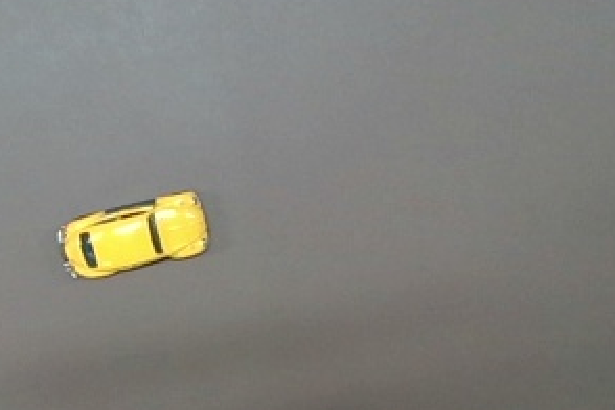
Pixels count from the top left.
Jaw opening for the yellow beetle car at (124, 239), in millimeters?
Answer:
46 millimeters
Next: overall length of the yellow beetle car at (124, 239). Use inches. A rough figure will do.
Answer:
4 inches
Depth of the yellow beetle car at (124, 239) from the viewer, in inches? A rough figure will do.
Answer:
23 inches
